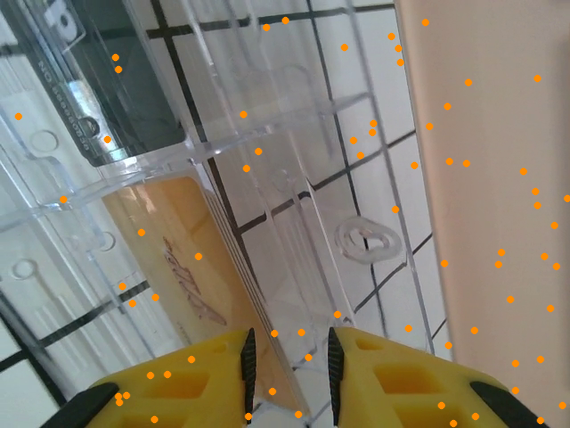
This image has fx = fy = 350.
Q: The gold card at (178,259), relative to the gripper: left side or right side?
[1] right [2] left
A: [2] left
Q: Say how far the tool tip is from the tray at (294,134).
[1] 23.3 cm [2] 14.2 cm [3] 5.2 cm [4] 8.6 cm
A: [2] 14.2 cm
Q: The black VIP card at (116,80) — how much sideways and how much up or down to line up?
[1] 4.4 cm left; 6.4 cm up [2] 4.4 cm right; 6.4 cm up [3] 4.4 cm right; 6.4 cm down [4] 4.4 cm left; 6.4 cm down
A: [1] 4.4 cm left; 6.4 cm up
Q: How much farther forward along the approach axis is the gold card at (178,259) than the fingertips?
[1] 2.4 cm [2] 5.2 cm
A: [1] 2.4 cm
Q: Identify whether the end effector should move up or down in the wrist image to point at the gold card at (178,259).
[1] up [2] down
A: [1] up
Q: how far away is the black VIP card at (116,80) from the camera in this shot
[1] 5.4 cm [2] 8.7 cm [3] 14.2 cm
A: [2] 8.7 cm
